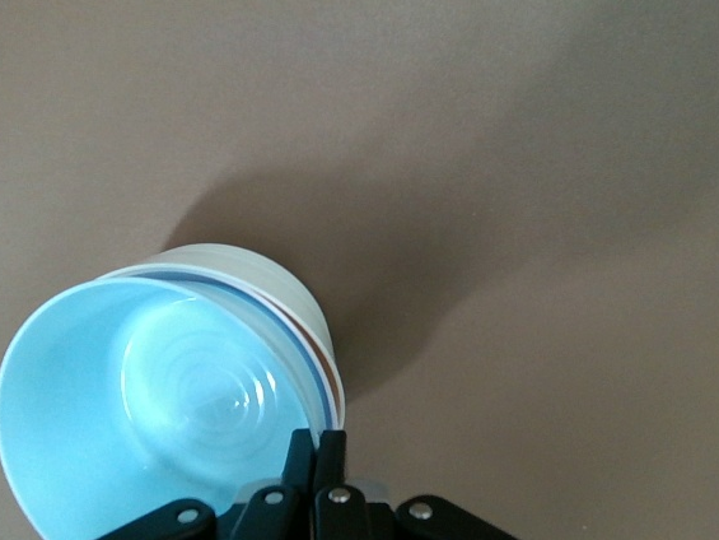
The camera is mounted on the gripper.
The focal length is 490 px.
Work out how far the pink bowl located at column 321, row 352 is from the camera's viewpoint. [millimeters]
roughly 176 mm
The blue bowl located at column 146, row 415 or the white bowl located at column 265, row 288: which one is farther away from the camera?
the blue bowl
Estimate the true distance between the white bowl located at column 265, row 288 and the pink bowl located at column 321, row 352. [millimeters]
roughly 30 mm
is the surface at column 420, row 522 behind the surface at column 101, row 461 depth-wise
no
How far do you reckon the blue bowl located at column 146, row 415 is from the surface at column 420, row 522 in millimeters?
roughly 143 mm
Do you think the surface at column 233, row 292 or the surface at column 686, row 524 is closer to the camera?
the surface at column 233, row 292
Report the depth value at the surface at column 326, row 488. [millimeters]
roughly 120 mm
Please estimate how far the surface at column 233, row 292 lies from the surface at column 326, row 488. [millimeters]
roughly 74 mm
